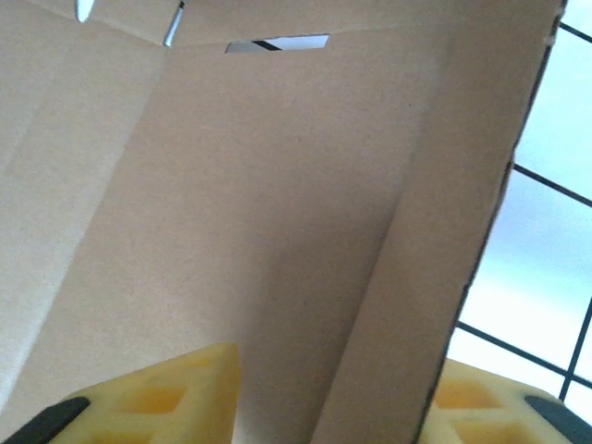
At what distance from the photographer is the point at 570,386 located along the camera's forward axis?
207 mm

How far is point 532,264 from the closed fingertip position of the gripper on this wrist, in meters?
0.182

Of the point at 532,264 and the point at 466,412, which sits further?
the point at 532,264

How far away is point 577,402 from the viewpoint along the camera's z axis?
0.207 meters

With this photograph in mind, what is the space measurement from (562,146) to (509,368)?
13.7 cm

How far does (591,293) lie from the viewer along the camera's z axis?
0.702ft

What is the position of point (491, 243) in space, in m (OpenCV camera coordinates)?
(0.114, 0.010, 0.211)

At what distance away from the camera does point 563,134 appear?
223 mm

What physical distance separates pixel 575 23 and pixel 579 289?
0.168m

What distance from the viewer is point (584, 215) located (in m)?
0.219

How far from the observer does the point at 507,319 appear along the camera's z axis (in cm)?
20.8

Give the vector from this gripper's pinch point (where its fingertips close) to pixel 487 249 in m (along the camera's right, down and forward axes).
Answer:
(0.109, -0.021, 0.118)

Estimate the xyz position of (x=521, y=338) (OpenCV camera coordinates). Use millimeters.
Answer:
(129, 64, 207)

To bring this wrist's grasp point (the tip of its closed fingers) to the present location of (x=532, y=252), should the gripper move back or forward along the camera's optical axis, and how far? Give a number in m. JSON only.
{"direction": "forward", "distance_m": 0.120}

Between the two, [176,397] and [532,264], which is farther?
[532,264]

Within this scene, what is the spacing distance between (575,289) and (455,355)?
3.33 inches

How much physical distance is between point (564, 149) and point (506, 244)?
0.072m

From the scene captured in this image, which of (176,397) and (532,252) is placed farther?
(532,252)

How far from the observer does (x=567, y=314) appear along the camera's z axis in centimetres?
21.1

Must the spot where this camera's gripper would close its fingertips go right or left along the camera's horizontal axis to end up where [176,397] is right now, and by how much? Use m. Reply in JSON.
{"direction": "left", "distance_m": 0.025}

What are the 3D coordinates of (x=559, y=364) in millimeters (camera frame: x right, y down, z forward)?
(151, 80, 208)

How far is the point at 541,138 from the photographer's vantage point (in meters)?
0.221

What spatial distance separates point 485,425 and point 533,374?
19.0cm

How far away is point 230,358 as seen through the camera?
8.5 centimetres
